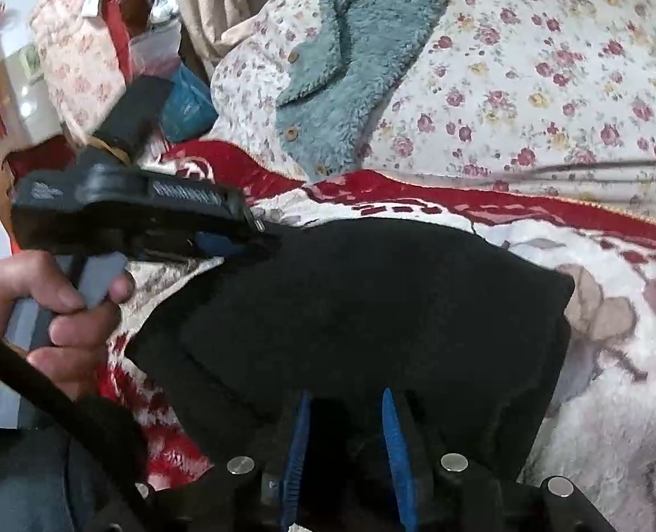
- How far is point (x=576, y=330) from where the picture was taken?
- Approximately 15.5 centimeters.
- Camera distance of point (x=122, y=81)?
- Approximately 119.1 centimeters.
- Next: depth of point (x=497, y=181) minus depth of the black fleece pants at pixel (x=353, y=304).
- Approximately 25.8 centimeters.
